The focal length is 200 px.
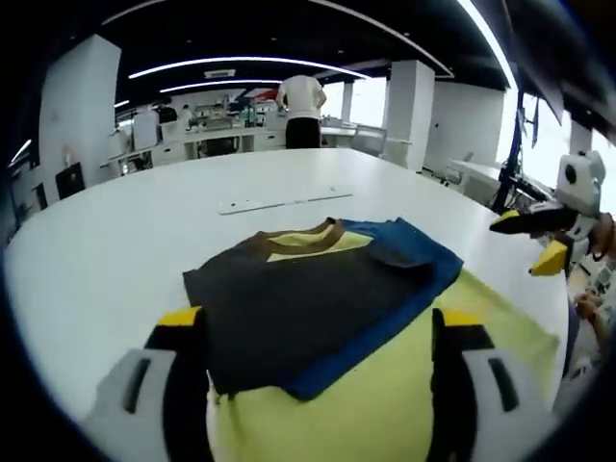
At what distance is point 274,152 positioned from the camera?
871mm

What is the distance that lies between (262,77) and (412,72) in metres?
4.50

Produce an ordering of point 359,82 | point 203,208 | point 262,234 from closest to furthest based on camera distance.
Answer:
1. point 262,234
2. point 203,208
3. point 359,82

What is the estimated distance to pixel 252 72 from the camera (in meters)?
4.75

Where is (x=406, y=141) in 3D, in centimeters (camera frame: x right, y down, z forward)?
(170.1, -160.3, 334.3)

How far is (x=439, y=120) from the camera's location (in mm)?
3886

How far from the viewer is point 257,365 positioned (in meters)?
0.12

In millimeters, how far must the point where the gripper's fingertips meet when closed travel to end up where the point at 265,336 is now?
66

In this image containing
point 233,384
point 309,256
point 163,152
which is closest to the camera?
point 233,384

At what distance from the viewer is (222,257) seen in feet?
0.78

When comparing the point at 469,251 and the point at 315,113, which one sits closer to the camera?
the point at 469,251

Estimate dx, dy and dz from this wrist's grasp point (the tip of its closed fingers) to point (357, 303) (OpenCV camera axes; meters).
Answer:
(0.044, 0.029, 0.068)

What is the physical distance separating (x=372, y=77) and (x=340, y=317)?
6433 mm

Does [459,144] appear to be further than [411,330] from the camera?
Yes

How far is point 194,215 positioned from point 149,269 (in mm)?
157

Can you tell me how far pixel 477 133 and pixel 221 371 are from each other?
5214 mm

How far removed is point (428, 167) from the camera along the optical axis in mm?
4491

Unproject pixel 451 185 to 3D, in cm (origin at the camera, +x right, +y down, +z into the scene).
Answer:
(197.1, -58.9, 244.8)

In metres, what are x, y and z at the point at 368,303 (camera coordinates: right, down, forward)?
(0.052, 0.080, 0.192)

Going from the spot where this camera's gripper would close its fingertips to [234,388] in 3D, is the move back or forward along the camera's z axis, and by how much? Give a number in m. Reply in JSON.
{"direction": "back", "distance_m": 0.020}

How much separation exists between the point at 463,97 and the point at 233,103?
6.14 meters

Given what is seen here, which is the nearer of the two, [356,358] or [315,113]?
[356,358]

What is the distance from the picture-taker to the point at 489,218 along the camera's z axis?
43.7 centimetres

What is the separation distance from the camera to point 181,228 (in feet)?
0.97

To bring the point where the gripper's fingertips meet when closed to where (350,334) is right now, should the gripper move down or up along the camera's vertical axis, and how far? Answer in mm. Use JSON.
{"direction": "down", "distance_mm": 47}

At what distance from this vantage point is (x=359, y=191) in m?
0.50

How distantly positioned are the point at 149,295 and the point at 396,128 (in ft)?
15.80
